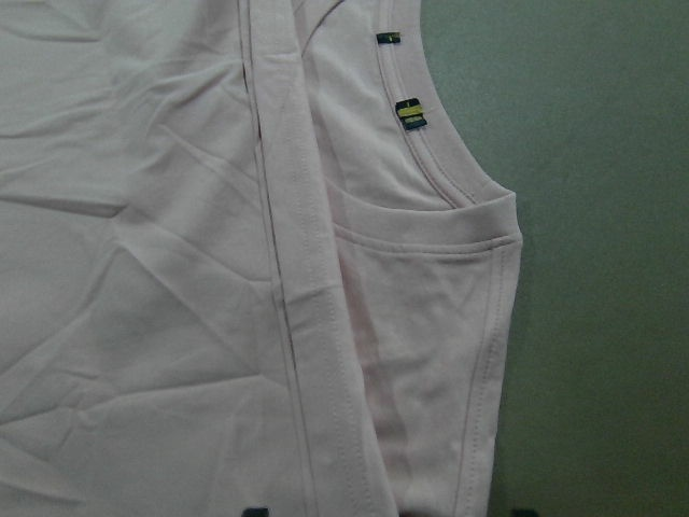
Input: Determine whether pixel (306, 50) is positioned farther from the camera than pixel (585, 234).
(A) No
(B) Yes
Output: B
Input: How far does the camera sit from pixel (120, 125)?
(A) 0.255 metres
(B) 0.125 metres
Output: A
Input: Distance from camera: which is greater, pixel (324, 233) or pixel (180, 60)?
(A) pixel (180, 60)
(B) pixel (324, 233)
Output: A
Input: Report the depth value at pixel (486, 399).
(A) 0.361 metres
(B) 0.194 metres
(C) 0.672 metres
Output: B
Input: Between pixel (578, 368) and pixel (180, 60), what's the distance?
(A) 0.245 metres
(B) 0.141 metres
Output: A
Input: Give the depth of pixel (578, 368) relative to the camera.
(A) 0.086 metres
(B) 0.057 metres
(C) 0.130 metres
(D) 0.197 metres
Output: D
